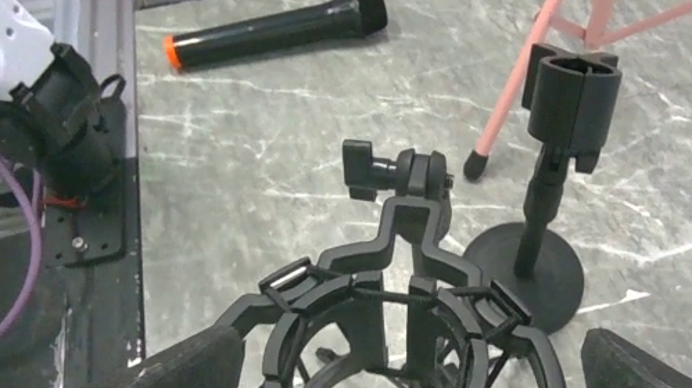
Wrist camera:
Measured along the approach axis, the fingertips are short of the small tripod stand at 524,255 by 24.0 centimetres.
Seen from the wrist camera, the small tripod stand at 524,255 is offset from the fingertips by 8.1 centimetres right.
